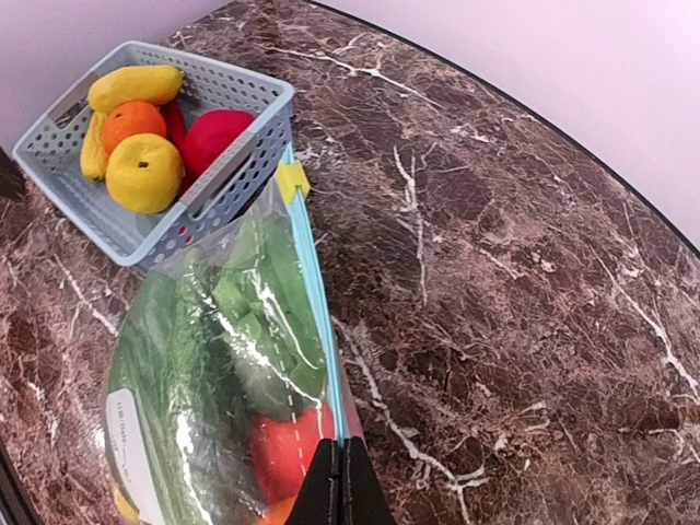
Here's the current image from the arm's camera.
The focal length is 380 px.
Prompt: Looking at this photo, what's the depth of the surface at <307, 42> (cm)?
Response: 46.6

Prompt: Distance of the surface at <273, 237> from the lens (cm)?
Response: 13.2

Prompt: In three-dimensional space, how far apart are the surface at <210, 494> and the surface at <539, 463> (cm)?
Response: 25.6

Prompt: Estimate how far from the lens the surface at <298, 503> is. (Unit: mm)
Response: 63

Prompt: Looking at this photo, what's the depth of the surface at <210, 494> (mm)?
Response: 114

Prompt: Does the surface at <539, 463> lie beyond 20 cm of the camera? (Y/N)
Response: Y.

